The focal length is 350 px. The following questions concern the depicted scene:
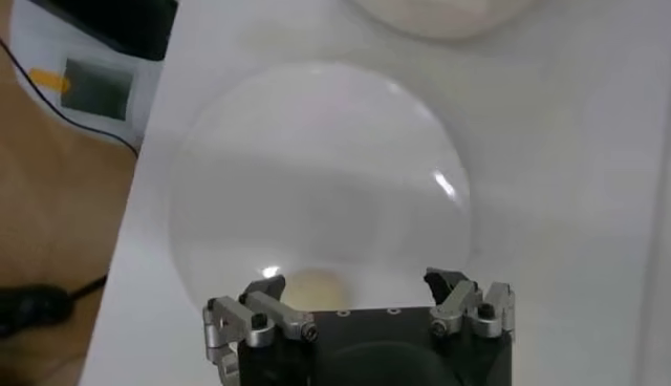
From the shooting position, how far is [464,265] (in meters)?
0.38

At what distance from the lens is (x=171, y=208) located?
0.35m

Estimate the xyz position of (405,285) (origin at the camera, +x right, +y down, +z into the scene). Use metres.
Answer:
(0.072, 0.093, 0.375)

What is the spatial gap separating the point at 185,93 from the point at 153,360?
0.921 ft

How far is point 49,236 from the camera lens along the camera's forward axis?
1028mm

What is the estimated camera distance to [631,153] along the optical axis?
413 millimetres

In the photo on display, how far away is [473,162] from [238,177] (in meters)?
0.26

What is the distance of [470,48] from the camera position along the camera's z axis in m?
0.41

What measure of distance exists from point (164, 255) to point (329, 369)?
0.29m

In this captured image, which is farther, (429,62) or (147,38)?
(147,38)

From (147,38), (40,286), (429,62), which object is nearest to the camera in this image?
(429,62)

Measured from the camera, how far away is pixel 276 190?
0.37m

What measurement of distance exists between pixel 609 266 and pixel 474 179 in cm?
19.2

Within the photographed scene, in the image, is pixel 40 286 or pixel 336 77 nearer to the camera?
pixel 336 77

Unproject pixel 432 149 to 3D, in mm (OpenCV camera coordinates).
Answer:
(102, -54, 375)

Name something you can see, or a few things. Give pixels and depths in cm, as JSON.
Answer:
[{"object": "plate", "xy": [316, 178], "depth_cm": 37.4}]

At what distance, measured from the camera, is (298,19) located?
1.283 ft

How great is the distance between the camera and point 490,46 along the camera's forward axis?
40.9 centimetres
